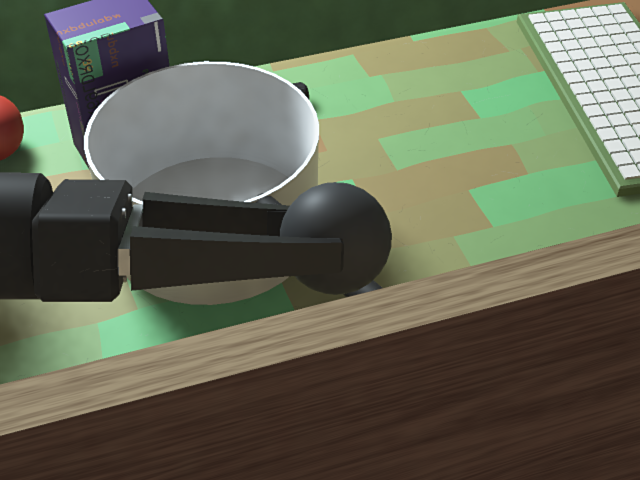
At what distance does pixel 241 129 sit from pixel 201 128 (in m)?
0.039

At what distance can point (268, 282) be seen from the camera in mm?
910

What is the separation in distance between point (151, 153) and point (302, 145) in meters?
0.152

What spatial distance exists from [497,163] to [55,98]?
2.375 feet

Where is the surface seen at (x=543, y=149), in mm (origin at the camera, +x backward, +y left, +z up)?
(-1048, -224, 91)

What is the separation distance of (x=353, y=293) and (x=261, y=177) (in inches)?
12.20

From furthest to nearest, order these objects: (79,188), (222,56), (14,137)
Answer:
(222,56), (14,137), (79,188)

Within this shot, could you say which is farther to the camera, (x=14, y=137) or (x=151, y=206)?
(x=14, y=137)

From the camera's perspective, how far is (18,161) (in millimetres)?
1041

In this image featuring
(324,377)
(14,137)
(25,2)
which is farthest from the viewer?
(25,2)

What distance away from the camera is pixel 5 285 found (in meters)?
0.492

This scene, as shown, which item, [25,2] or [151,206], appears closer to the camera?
[151,206]

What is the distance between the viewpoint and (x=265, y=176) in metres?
1.017

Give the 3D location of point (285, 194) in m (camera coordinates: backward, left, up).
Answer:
(-0.852, 0.028, 0.037)

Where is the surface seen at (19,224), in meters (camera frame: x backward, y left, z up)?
(-0.483, 0.139, 0.007)

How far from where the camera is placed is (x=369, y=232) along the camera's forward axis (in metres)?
0.505

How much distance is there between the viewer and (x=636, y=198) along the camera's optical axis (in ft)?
3.271

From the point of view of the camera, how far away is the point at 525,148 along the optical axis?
3.444 feet

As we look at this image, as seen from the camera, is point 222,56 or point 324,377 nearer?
point 324,377

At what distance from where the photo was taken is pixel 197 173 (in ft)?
3.348

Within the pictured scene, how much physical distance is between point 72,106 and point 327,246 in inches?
22.31

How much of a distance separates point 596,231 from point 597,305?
607mm

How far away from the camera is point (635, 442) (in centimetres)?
46.5
